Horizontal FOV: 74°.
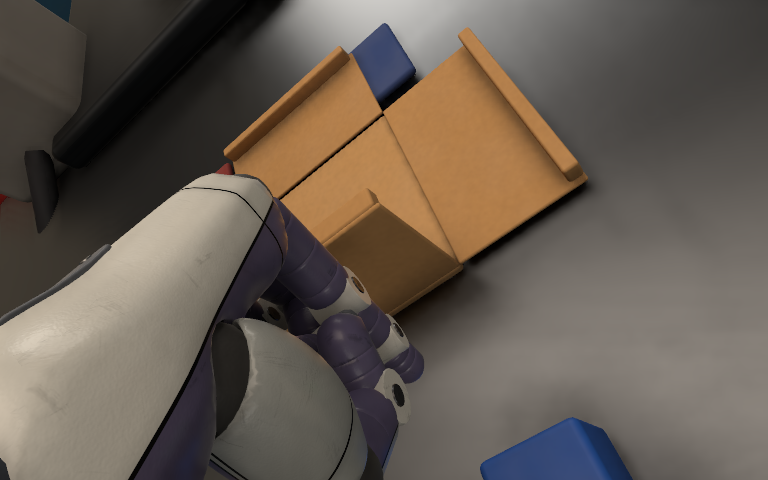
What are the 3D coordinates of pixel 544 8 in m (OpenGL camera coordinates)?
(0.116, 0.168, -0.370)

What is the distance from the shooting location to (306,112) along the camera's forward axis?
0.471 metres

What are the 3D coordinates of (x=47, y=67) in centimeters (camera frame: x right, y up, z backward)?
(-47.4, 24.3, -72.1)

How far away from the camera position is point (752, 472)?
0.211m

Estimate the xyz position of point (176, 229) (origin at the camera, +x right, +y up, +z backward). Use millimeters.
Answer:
(-43, 2, -107)

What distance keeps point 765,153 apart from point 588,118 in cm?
9.4

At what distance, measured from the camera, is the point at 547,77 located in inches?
13.61

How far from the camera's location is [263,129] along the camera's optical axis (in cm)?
48.8

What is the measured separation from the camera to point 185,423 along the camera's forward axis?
78mm

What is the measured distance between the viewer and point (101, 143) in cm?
73.6

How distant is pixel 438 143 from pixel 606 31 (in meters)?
0.129

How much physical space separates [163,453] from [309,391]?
3.2 centimetres

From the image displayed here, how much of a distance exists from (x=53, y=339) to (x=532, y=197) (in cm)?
27.2

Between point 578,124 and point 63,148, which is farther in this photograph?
point 63,148

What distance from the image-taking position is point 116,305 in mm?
82

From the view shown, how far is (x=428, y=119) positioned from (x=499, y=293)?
0.147m

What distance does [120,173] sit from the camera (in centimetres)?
68.6

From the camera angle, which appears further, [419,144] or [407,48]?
[407,48]

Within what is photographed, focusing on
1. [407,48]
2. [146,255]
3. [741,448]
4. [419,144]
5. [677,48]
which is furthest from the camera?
[407,48]

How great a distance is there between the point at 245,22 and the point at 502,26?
383 millimetres

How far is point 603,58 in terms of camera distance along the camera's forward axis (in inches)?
12.85

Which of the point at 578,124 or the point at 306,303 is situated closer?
the point at 306,303

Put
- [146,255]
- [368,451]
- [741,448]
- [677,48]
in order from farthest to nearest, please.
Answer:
[677,48]
[741,448]
[368,451]
[146,255]
